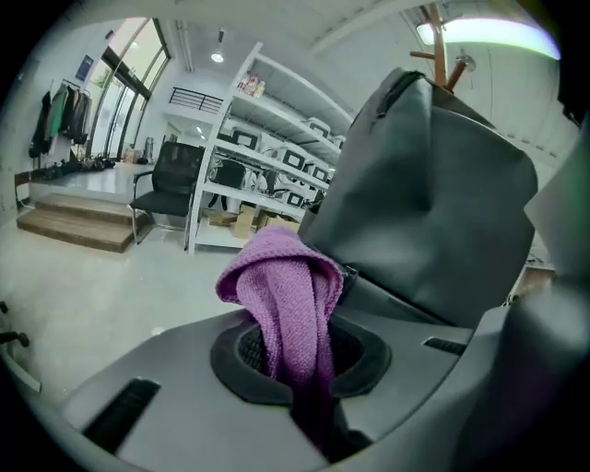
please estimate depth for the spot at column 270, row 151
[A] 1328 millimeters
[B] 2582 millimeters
[A] 1328 millimeters
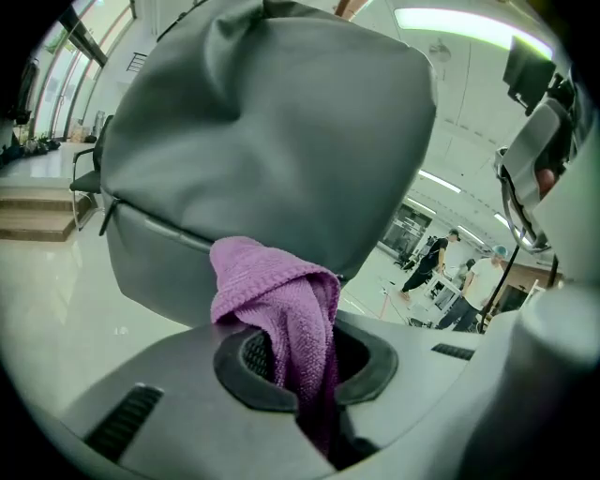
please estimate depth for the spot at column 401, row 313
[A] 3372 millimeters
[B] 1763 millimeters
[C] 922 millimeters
[B] 1763 millimeters
